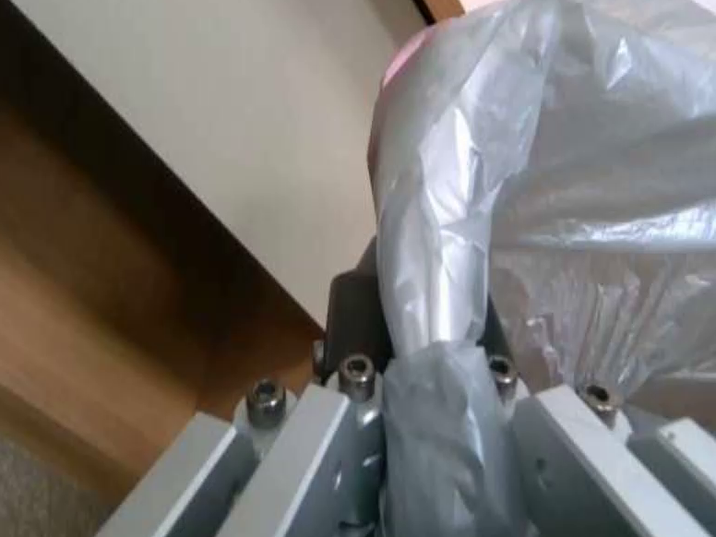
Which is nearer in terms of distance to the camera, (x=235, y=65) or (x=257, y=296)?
(x=235, y=65)

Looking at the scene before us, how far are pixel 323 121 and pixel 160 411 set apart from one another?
302 millimetres

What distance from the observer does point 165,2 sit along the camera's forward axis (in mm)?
212

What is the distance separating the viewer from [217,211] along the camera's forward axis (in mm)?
267

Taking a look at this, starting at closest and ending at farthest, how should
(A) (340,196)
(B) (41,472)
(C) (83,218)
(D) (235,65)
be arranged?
(D) (235,65) → (A) (340,196) → (B) (41,472) → (C) (83,218)

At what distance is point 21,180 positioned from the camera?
0.416m

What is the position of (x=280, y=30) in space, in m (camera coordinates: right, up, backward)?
(-0.039, 0.088, -0.218)

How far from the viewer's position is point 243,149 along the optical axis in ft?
0.813

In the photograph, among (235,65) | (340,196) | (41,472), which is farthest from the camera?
(41,472)

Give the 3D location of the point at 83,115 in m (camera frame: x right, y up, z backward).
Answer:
(-0.315, 0.132, -0.509)

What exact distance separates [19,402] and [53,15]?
24.7 cm

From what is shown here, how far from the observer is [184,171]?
254 mm

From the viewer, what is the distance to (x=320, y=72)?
22.8 centimetres

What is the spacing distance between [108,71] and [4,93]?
12.32 inches

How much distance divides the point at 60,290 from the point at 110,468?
128mm

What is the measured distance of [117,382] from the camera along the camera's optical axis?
0.409m

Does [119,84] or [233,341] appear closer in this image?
[119,84]

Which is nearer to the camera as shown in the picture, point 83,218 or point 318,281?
point 318,281

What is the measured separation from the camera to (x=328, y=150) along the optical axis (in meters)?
0.249

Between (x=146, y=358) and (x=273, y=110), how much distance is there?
292mm

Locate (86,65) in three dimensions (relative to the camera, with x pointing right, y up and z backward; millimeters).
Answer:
(-139, 78, -226)

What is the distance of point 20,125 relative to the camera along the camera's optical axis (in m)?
0.440

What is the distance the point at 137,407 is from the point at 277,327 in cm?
14.3
